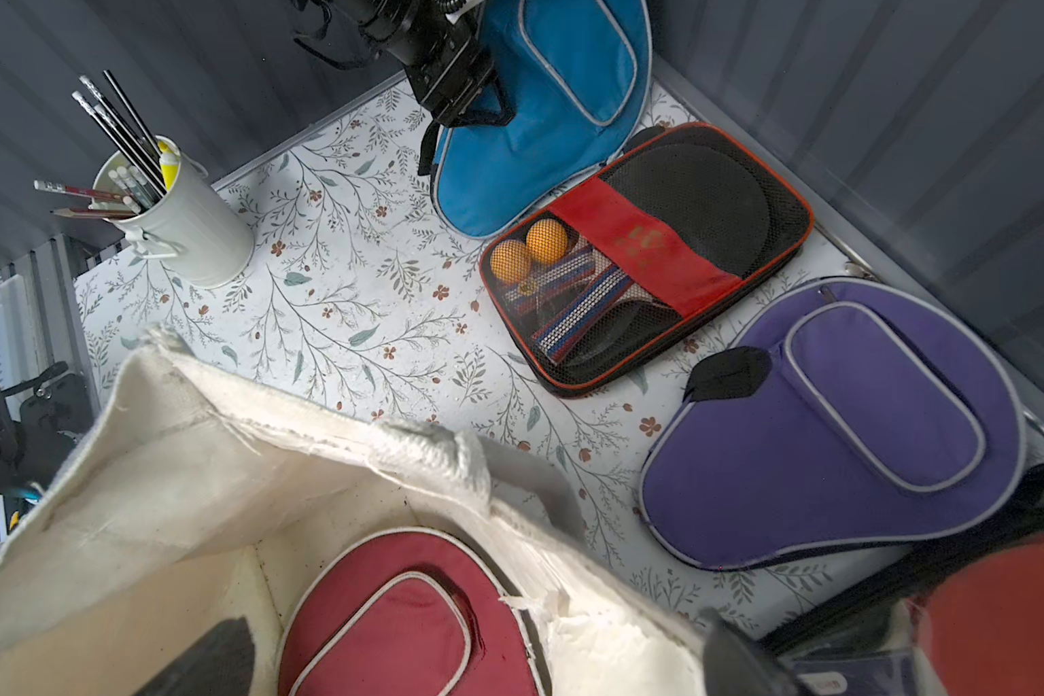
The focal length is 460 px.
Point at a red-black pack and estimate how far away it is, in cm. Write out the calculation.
Pixel: (606, 277)
Opposite edges: (517, 343), (763, 162)
Apparent span = √((763 - 517)² + (343 - 162)²) = 305 px
True span ≈ 27.5 cm
Distance = focal length · true span / apparent span = 460 · 27.5 / 305 = 41.5 cm
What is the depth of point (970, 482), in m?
0.318
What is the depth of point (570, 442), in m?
0.401
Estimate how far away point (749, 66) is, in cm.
45.2
